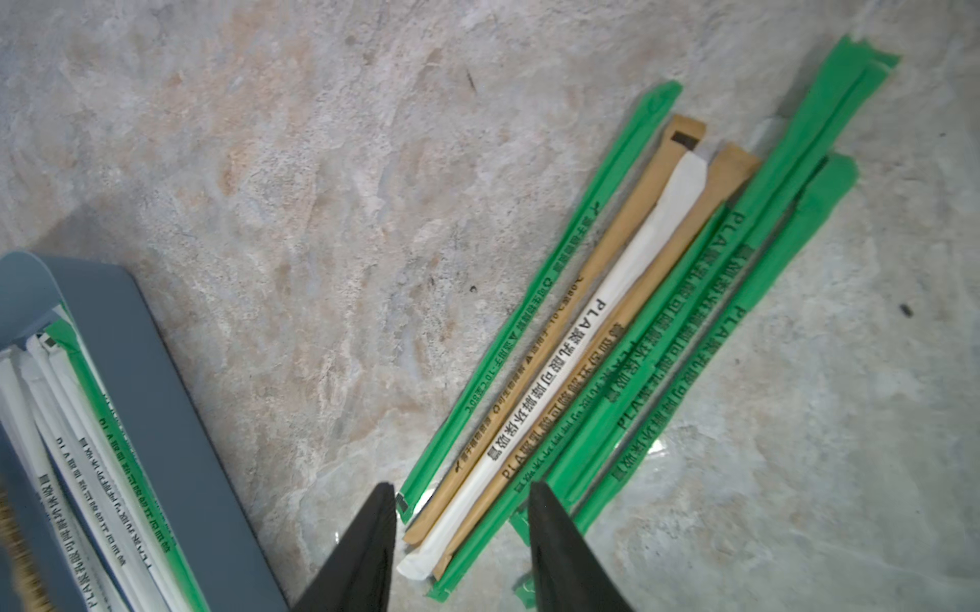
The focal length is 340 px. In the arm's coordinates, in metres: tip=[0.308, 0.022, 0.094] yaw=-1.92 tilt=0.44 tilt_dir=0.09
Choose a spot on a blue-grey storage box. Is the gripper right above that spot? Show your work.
Blue-grey storage box: at (97, 289)
Where the gripper would land: (508, 405)
Offset right in the image ≈ -0.227 m
Offset up in the image ≈ 0.053 m
Image right, in the arm's axes = (cos(yaw), sin(yaw)) = (cos(-1.92), sin(-1.92)) = (-0.342, -0.940)
Image up, in the arm's axes = (-sin(yaw), cos(yaw)) = (0.940, -0.342)
Move = offset right × image right + offset up × image up = -0.227 × (-0.342, -0.940) + 0.053 × (0.940, -0.342) = (0.127, 0.195) m
Goal = tip + move = (0.308, 0.022) + (0.127, 0.195) = (0.435, 0.217) m
Distance to move = √(0.127² + 0.195²) = 0.233 m
Lined up (within 0.02 m)? 0.233 ≥ 0.02, so no
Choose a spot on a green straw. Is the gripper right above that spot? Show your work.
Green straw: at (658, 100)
Where the gripper would land: (508, 405)
Offset right in the image ≈ 0.063 m
Offset up in the image ≈ 0.129 m
Image right, in the arm's axes = (cos(yaw), sin(yaw)) = (cos(-1.92), sin(-1.92)) = (-0.342, -0.940)
Image up, in the arm's axes = (-sin(yaw), cos(yaw)) = (0.940, -0.342)
Move = offset right × image right + offset up × image up = 0.063 × (-0.342, -0.940) + 0.129 × (0.940, -0.342) = (0.100, -0.103) m
Goal = tip + move = (0.308, 0.022) + (0.100, -0.103) = (0.408, -0.081) m
Distance to move = √(0.100² + (-0.103)²) = 0.144 m
Lined up (within 0.02 m)? 0.144 ≥ 0.02, so no
